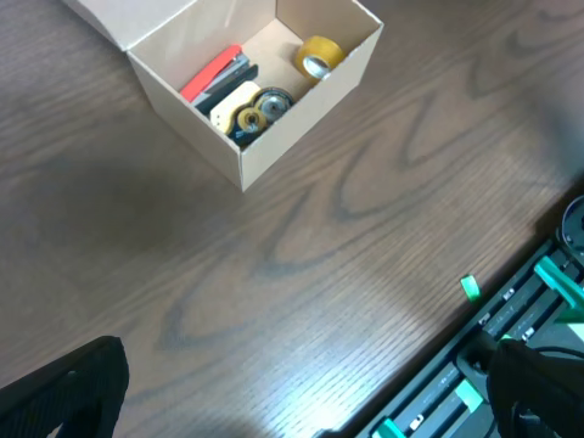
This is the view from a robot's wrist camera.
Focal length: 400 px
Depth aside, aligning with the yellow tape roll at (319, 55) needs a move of fifteen millimetres right and forty-five millimetres up.
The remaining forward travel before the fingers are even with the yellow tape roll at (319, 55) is three hundred seventy-four millimetres.
